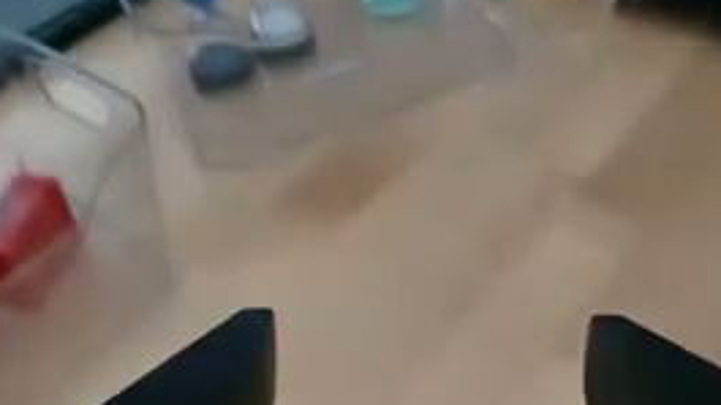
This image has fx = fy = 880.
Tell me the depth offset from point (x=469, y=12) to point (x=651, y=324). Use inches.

-8.3

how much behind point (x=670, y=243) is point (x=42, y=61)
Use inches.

6.6

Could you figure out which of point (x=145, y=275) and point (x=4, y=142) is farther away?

point (x=4, y=142)

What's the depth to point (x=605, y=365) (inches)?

3.9

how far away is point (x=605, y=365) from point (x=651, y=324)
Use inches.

13.7

